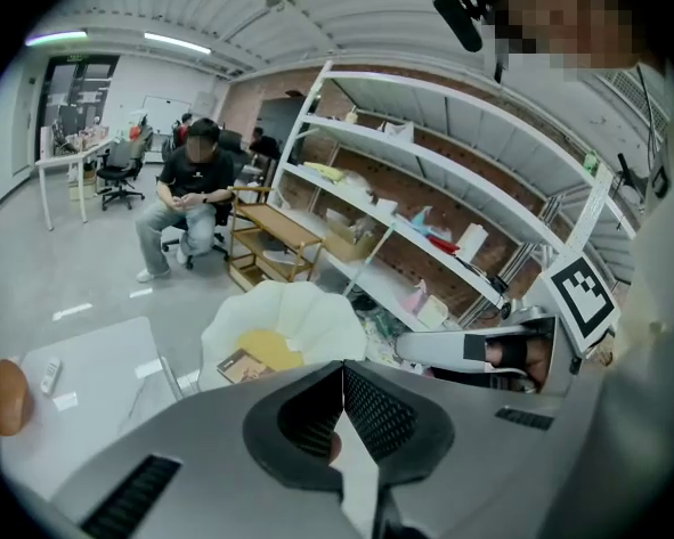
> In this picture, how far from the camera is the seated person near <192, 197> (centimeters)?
94.3 centimeters.
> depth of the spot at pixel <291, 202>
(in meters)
2.223 meters.
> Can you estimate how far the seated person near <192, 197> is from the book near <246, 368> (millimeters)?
1138 millimeters.
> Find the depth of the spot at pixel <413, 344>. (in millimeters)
125 millimeters.
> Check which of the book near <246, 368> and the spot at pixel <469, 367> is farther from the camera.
The book near <246, 368>.
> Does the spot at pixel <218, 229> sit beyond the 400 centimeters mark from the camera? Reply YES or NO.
NO.
